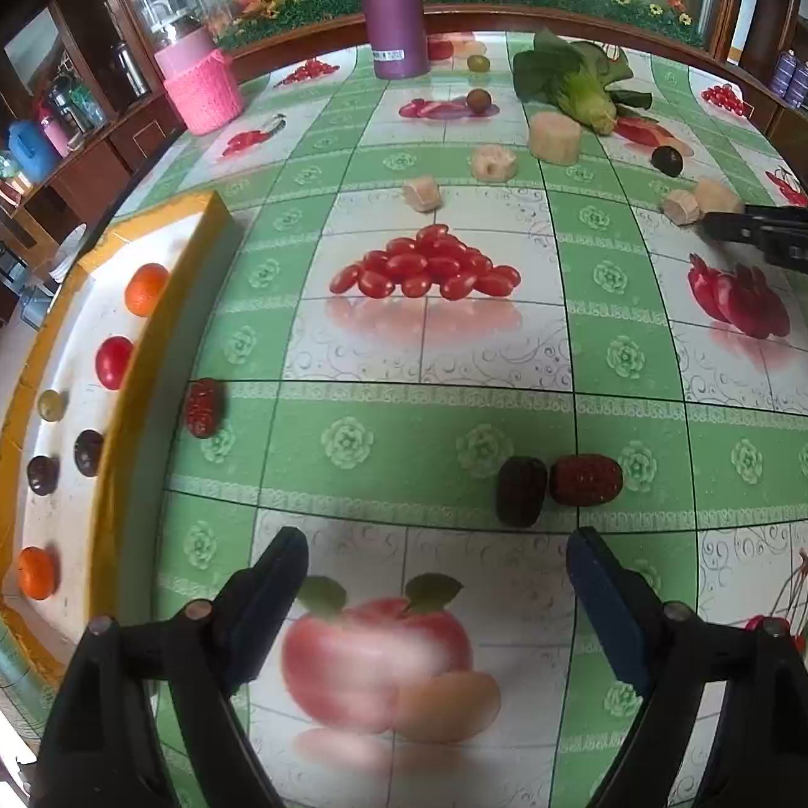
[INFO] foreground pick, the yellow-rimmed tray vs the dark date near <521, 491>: the dark date
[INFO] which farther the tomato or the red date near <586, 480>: the tomato
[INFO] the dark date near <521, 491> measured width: 0.019 m
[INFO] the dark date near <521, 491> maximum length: 0.027 m
